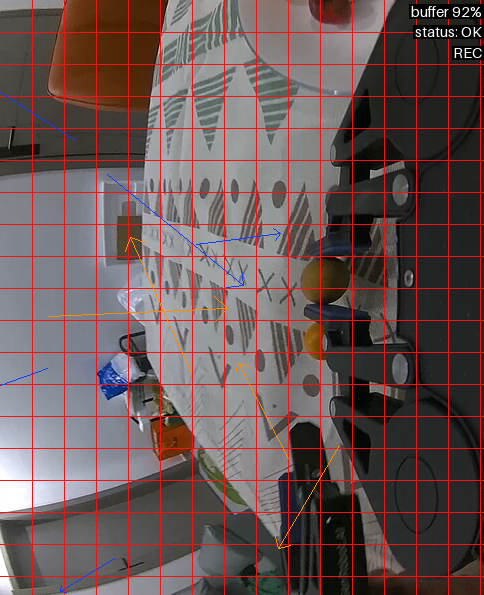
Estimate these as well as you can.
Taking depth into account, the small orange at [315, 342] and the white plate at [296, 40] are 6 inches apart.
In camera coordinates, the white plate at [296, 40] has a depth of 5 inches.
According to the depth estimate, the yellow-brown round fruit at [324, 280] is 5 inches from the camera.
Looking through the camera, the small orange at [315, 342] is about 5 inches away.
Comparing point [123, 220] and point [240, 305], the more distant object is point [123, 220].
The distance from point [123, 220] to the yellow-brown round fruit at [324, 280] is 61 inches.
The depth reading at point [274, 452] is 10 inches.
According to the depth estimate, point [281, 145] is 7 inches from the camera.
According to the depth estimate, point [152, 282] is 16 inches from the camera.
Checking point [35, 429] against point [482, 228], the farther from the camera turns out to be point [35, 429].
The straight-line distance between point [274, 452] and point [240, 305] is 5 inches.
